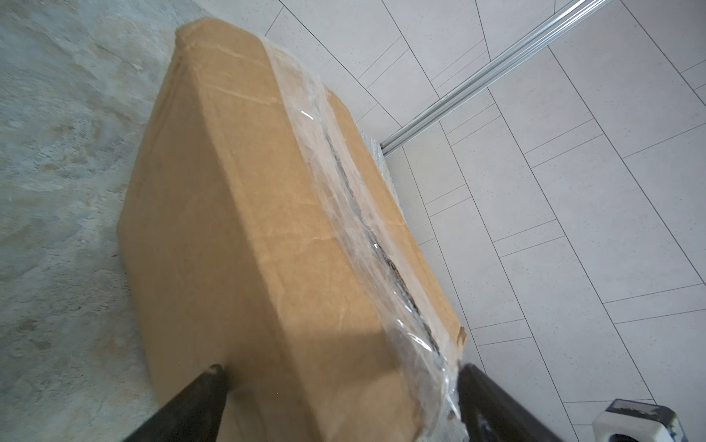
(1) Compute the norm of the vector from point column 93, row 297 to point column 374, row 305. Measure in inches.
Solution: 7.6 in
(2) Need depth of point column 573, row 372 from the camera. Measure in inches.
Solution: 19.9 in
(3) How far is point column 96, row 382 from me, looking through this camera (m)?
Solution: 0.154 m
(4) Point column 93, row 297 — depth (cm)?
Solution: 16.7 cm
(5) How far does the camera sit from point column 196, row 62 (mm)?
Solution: 95 mm
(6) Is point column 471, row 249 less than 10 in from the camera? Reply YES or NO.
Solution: NO
